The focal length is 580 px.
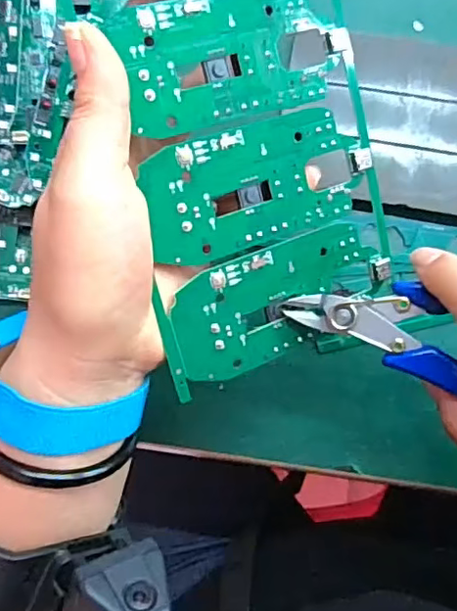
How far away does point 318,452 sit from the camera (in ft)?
1.012

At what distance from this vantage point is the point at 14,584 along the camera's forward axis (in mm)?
218

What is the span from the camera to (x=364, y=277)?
25.0 centimetres

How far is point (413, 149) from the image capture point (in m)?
0.314

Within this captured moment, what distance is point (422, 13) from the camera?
33.2 centimetres

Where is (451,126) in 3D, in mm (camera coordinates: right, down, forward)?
(123, -99, 314)

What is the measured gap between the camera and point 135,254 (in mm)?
185

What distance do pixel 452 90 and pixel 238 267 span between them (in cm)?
18.5

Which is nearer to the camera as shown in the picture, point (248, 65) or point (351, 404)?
point (248, 65)

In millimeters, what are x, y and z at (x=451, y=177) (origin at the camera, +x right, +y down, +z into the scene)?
(122, -70, 312)

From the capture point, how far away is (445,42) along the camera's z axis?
1.065 feet

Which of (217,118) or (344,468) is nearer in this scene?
(217,118)

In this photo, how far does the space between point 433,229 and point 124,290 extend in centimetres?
19.7

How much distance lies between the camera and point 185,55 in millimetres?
202

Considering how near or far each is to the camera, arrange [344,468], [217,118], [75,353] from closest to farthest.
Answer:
[75,353] → [217,118] → [344,468]

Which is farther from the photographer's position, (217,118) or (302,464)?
(302,464)

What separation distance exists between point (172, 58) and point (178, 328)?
0.099 metres

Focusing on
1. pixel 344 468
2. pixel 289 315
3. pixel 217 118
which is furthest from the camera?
pixel 344 468

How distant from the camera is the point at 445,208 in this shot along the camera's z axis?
12.28 inches

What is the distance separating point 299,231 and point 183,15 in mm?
92

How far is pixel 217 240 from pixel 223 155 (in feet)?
0.105

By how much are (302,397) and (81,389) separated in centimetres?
14.7

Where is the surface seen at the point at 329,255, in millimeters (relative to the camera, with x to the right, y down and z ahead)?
(42, -21, 242)
